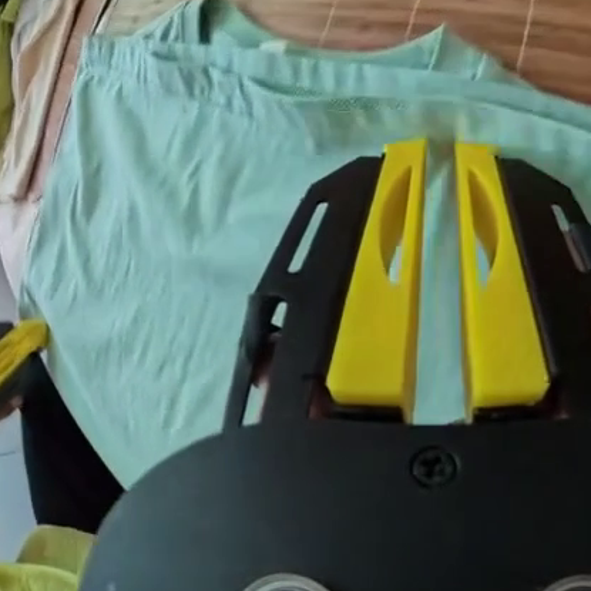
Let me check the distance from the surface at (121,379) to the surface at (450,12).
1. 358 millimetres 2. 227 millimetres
1
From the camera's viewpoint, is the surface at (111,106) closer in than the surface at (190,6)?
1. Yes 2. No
2
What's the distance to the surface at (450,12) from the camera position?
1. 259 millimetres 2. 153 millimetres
2
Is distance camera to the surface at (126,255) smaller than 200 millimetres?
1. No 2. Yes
1
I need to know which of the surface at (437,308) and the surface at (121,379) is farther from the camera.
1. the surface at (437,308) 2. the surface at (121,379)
2
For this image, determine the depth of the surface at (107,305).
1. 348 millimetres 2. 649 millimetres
1
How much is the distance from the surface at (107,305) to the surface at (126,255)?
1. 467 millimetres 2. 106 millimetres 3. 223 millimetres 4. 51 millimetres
4
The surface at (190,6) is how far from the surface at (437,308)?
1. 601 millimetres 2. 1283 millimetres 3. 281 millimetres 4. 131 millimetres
3
